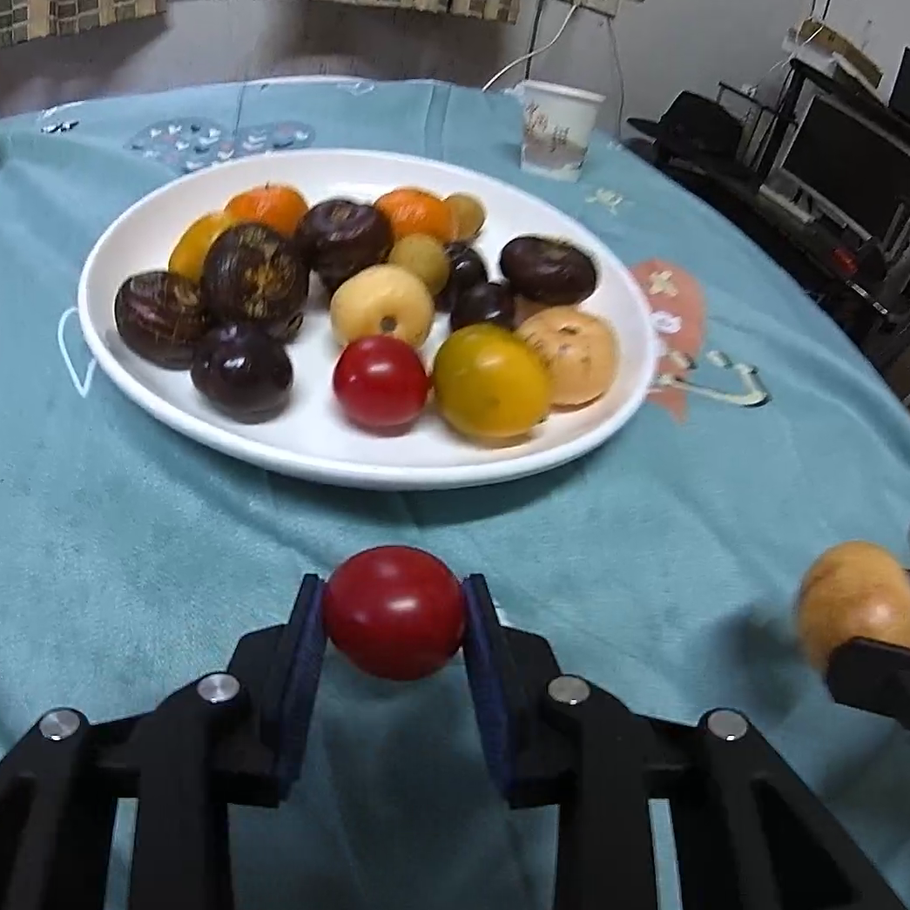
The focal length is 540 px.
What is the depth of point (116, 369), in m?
0.15
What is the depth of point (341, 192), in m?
0.29
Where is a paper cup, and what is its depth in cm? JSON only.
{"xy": [557, 117], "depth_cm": 35.8}
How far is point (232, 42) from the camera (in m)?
0.79
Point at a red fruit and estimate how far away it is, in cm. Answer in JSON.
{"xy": [393, 604], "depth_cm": 10.5}
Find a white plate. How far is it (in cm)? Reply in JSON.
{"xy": [311, 439], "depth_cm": 18.1}
